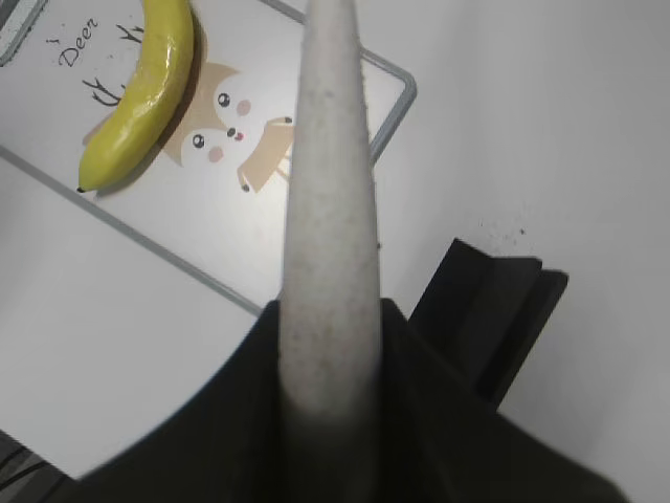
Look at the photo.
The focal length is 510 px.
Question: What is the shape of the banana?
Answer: It is long and gently curved, with narrow ends.

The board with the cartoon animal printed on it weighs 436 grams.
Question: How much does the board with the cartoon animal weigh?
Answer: The board weighs 436 grams.

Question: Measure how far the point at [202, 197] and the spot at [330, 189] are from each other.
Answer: About 33.6 centimeters, straight-line.

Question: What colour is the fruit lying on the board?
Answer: Mostly yellow

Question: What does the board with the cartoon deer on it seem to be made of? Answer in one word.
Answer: Plastic

